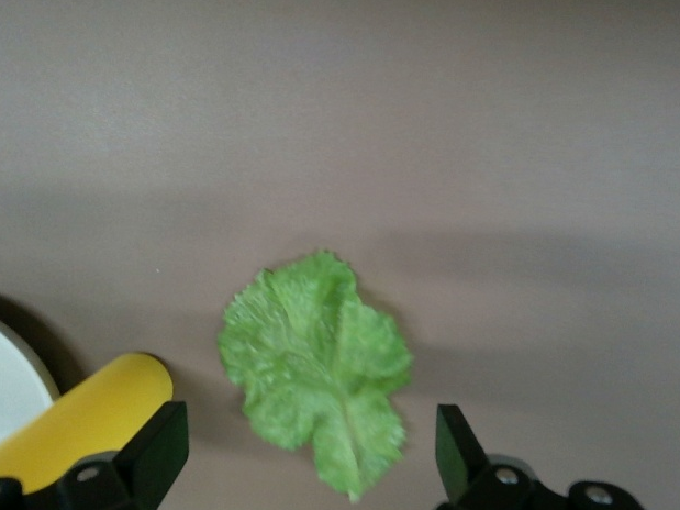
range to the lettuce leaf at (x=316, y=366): 279 millimeters
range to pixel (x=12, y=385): 305 millimeters
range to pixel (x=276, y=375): 282 millimeters
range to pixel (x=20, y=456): 184 millimeters
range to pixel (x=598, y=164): 259 millimeters
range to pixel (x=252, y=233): 280 millimeters
